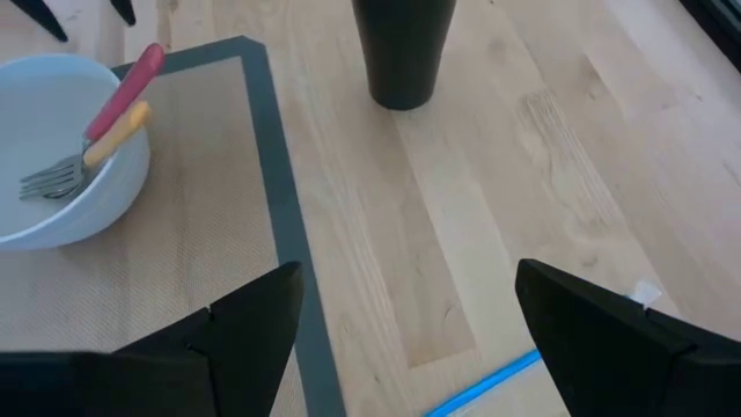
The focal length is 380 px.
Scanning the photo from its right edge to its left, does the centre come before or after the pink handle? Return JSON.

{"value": "before"}

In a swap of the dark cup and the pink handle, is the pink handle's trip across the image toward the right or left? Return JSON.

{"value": "right"}

